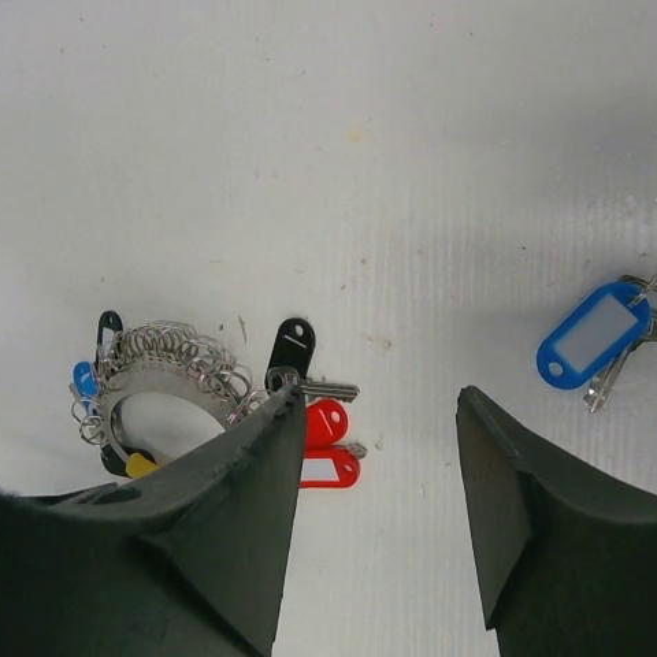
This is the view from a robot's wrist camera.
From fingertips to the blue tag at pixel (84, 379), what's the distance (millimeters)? approximately 304 mm
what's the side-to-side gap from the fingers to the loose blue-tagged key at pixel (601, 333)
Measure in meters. 0.080 m right
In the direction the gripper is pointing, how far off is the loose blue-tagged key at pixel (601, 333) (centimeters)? approximately 4.2 cm
